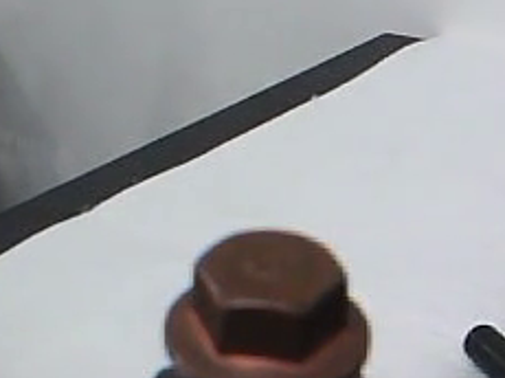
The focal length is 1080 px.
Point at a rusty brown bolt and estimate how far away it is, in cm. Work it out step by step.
Pixel: (271, 326)
Endpoints: (170, 314), (361, 314)
Size in pixels = 361 - 170 = 191 px
Physical size ≈ 1.8 cm
Depth = focal length · physical size / size in pixels = 1080 · 1.8 / 191 = 10.2 cm
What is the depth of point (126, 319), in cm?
54.7
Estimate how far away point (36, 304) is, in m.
0.57
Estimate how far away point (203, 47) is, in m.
1.10
